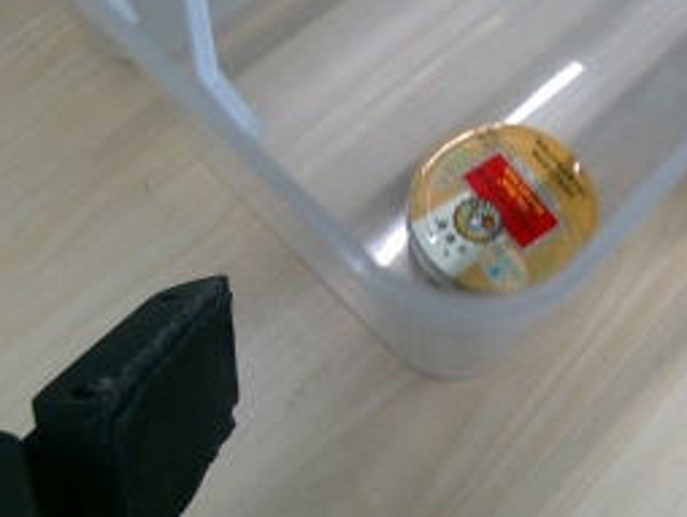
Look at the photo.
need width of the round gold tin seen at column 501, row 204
2.7 in
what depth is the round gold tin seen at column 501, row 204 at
8.4 in
